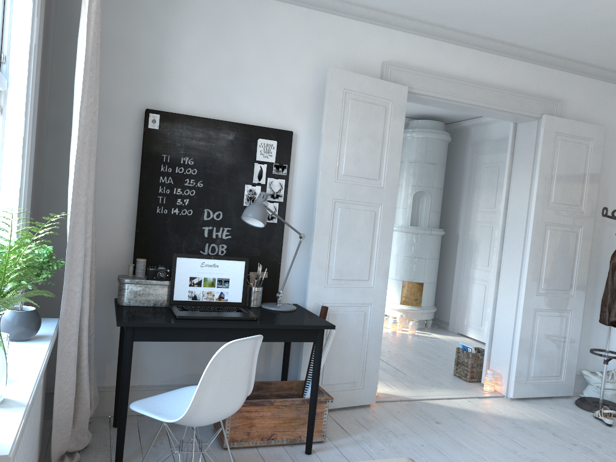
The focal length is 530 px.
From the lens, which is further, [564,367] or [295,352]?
[564,367]

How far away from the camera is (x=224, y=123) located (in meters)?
3.40

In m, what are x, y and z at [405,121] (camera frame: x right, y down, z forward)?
(1.33, -1.62, 7.28)

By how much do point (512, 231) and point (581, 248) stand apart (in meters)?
0.59

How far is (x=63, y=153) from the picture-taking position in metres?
3.14

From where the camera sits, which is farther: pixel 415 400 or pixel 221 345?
pixel 415 400

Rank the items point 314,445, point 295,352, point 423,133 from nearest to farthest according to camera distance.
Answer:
point 314,445, point 295,352, point 423,133

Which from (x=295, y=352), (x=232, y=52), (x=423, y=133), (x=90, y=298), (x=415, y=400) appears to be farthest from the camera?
(x=423, y=133)

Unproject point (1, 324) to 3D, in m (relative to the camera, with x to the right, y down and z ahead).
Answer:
(-1.20, 0.33, 2.08)

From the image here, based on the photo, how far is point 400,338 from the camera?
6350mm

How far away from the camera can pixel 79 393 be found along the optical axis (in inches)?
104

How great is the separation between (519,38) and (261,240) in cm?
244

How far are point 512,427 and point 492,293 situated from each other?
1.26m

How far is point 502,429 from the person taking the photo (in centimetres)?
374

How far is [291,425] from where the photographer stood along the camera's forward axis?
3.14m

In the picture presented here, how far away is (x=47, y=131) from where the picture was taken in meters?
3.10

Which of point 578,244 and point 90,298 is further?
point 578,244

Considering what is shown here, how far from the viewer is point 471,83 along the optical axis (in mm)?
4062

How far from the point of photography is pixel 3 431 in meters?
1.33

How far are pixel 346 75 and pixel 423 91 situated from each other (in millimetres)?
695

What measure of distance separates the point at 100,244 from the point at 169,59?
122cm

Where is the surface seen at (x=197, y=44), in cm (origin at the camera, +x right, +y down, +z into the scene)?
(-70, -124, 336)

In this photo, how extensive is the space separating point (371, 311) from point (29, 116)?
2504 mm
